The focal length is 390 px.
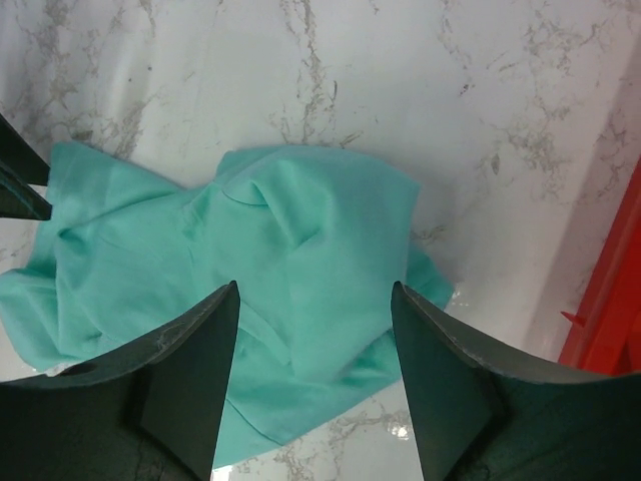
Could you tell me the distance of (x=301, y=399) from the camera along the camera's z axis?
1.006 ft

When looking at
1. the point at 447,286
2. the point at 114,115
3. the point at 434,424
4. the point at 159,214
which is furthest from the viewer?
the point at 114,115

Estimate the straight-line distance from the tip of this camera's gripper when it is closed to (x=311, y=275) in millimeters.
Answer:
88

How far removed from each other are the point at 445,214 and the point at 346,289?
0.097 m

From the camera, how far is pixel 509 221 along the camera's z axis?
265mm

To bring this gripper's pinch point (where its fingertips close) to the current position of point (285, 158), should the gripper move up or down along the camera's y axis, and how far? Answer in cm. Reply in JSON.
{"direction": "up", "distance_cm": 7.0}

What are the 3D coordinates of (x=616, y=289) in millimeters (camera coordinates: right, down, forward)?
(145, 23, 188)

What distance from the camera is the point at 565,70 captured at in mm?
249

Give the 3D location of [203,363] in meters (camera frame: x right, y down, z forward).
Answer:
(-0.031, 0.033, 0.106)

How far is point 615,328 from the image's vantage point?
18.9 centimetres

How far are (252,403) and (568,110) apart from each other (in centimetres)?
30.8

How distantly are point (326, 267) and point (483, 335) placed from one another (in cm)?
14.1

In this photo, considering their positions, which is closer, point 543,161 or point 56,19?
point 543,161

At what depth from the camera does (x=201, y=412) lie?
0.341 ft

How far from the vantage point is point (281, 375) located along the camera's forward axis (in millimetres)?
310

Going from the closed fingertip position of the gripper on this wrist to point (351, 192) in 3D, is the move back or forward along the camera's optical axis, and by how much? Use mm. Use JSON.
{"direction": "forward", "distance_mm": 81}

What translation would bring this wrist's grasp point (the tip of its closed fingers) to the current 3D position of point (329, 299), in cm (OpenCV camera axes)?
(0.8, 1.4, 8.8)

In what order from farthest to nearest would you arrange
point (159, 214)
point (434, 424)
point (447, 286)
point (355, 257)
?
point (159, 214), point (447, 286), point (355, 257), point (434, 424)

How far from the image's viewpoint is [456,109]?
0.269m

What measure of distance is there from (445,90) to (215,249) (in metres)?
0.198

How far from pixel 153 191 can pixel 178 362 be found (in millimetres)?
279

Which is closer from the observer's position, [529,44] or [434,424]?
[434,424]

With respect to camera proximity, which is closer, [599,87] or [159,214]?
[599,87]

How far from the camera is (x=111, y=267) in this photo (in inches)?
12.68

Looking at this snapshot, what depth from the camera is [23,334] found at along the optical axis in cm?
35.8

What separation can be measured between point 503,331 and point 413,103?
6.75 inches

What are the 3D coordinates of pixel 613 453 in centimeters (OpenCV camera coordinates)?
(3.3, 2.4, 4.4)
